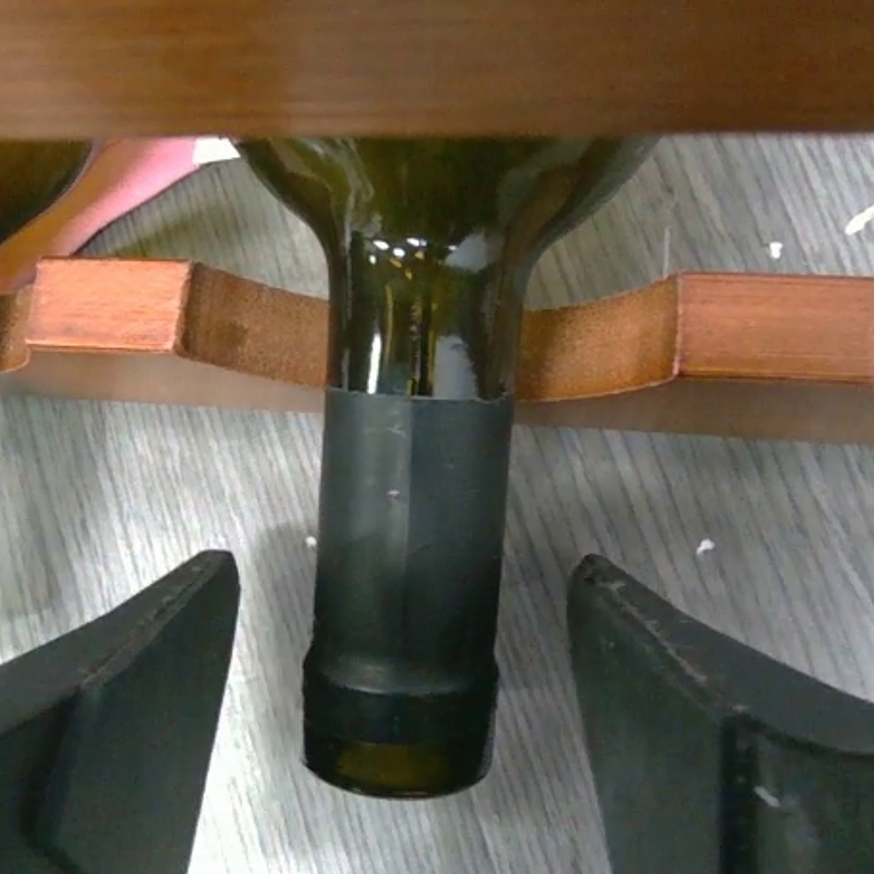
Q1. To keep the scalloped rail at <759, 356> in view, which half of the photo should you cover, the right or left?
(A) left
(B) right
A1. A

Q2. A speaker who always confuses left and right asks for 'the right one' of the scalloped rail at <759, 356> and the bottle at <437, 216> in this picture. Which do they actually want, the scalloped rail at <759, 356> or the bottle at <437, 216>?
(A) the scalloped rail
(B) the bottle
A2. B

Q3. Once the picture is rotated 180 degrees, which would have the smaller top-origin y pixel value, the scalloped rail at <759, 356> or the bottle at <437, 216>?
(A) the bottle
(B) the scalloped rail
A3. B

